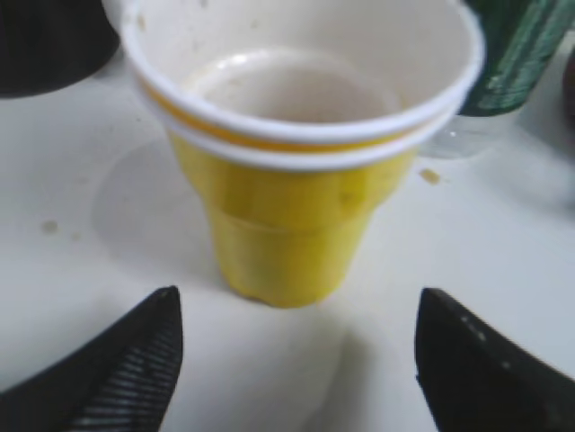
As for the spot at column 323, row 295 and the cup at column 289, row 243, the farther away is the spot at column 323, row 295.
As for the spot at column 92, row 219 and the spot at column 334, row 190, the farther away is the spot at column 92, row 219.
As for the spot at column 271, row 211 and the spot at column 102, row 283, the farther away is the spot at column 102, row 283.
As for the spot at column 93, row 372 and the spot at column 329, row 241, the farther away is the spot at column 329, row 241.
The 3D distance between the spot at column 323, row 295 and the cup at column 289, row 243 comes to 43 millimeters.
